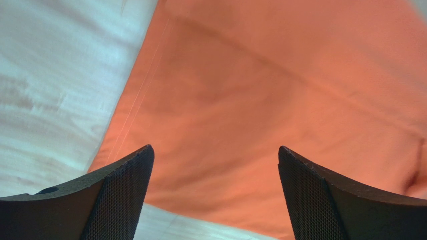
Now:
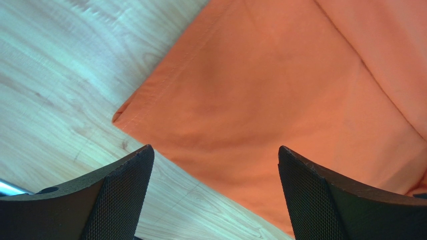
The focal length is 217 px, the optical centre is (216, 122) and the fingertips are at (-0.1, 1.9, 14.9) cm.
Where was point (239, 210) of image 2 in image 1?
[225, 228]
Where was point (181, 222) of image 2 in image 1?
out of view
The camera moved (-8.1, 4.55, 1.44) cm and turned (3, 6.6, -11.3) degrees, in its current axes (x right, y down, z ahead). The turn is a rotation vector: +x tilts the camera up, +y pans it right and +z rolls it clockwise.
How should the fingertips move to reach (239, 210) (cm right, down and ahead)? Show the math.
Same point in image 1: (225, 228)
Lens distortion: small
With the camera's turn undone = (225, 228) rotated by (-3, -6.6, 11.3) degrees = (177, 240)
Disparity in x = 177 - 239 = -62 px
Pixels from centre = 177 - 216 = -39 px
Depth = (focal length * move right - pixels from centre * move ahead) / disparity = (217 * (-8.1) - (-39) * 1.44) / (-62) = (-1757.7 - (-56.16)) / (-62) = -1701.54 / (-62) = 27.4 cm
Right of the camera = (x - centre x) * depth / focal length = (239 - 216) * 27.4 / 217 = 2.9 cm
Down from the camera = (y - centre y) * depth / focal length = (210 - 122) * 27.4 / 217 = 11.1 cm
From the fingertips = (right, down, depth) - fingertips = (2.9, 11.1, 27.4) - (-0.1, 1.9, 14.9) = (3.0, 9.2, 12.5) cm
Between the fingers? no
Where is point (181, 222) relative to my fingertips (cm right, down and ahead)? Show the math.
Same point in image 1: out of view, so can't triangulate
Estimated depth ~ 25.4 cm
Right of the camera ~ -4.1 cm
Down from the camera ~ 11.9 cm
From the fingertips = (right, down, depth) - fingertips = (-4.1, 11.9, 25.4) - (-0.1, 1.9, 14.9) = (-4.0, 10.0, 10.5) cm
Between the fingers? no
